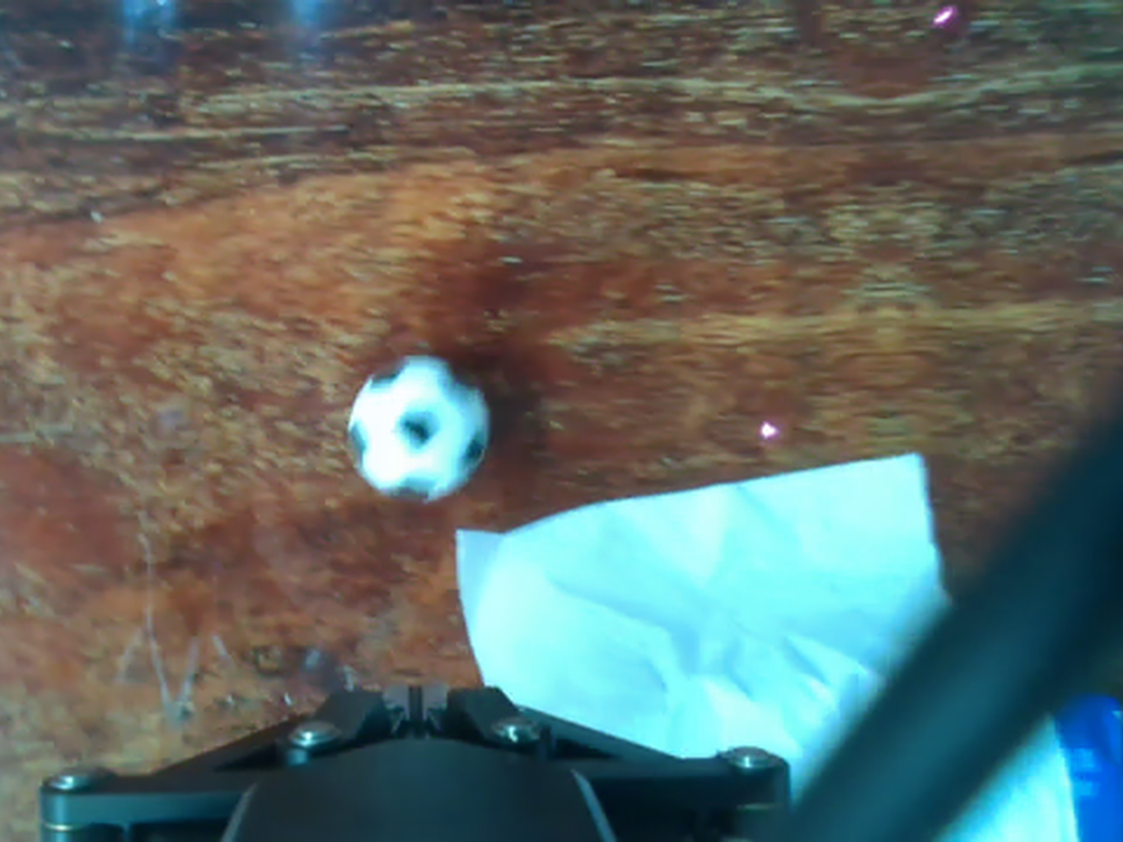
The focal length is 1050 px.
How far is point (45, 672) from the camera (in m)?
0.287
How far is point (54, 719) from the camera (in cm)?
28.8
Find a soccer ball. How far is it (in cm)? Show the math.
Pixel: (419, 417)
Opposite edges: (363, 386), (468, 475)
Apparent size = sqrt((468 - 363)**2 + (475 - 386)**2) = 138 px
Physical size ~ 3.6 cm
Distance from the camera = focal length * physical size / apparent size = 1050 * 3.6 / 138 = 27.4 cm
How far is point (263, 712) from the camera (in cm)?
29.1
